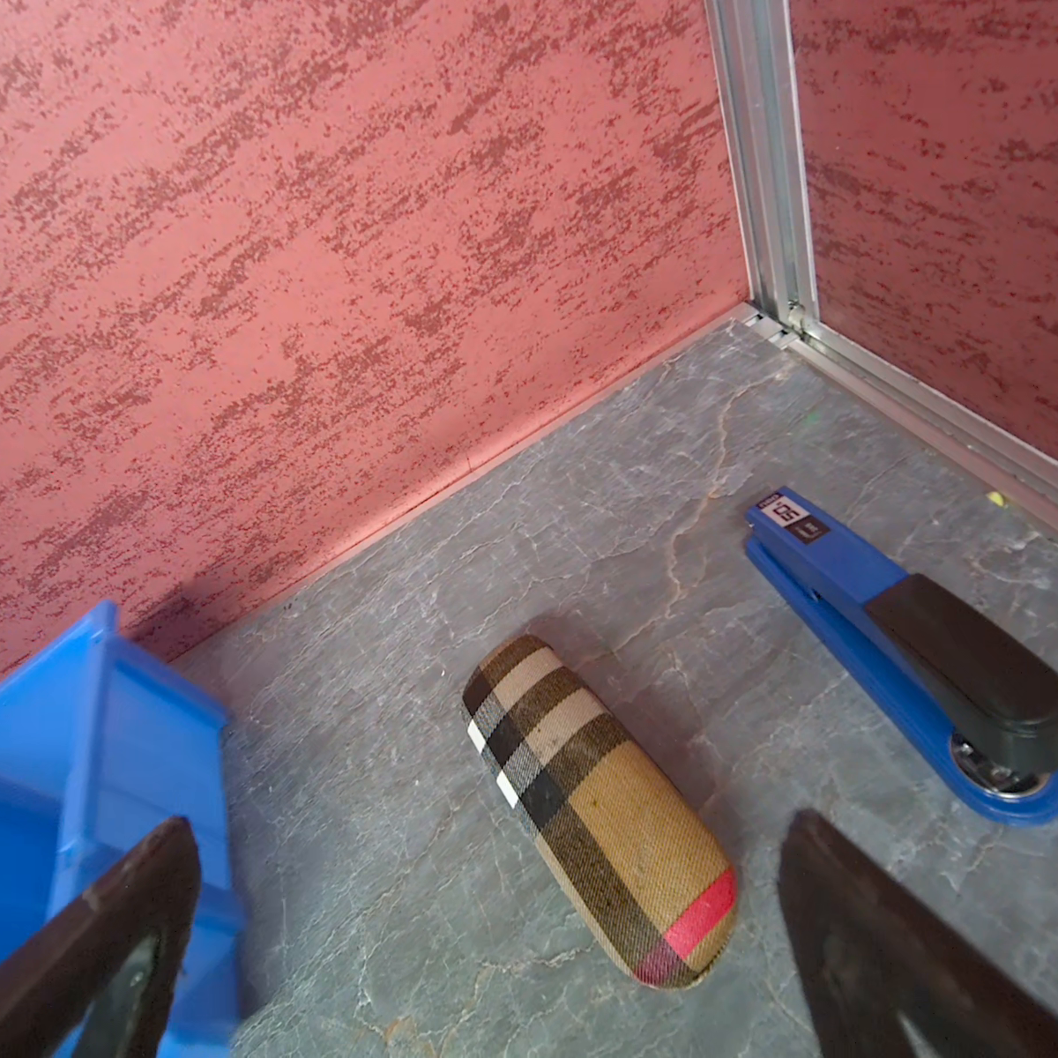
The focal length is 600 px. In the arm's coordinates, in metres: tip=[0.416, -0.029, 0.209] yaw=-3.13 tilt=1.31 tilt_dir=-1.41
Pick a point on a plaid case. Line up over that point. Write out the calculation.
Plaid case: pixel (599, 817)
Spot straight below the gripper: (733, 1029)
Gap right in the picture ≈ -0.028 m
Gap up in the picture ≈ 0.062 m
Picture right, in the arm's axes = (cos(yaw), sin(yaw)) = (cos(-3.13), sin(-3.13)) = (-1.000, -0.012)
Picture up, in the arm's axes = (-sin(yaw), cos(yaw)) = (0.012, -1.000)
Move = gap right × picture right + gap up × picture up = -0.028 × (-1.000, -0.012) + 0.062 × (0.012, -1.000) = (0.029, -0.062) m
Target = tip + move = (0.416, -0.029) + (0.029, -0.062) = (0.445, -0.091) m
Length of the move = √(0.029² + (-0.062)²) = 0.068 m
Lined up before moving (within 0.02 m)? 0.068 ≥ 0.02, so no
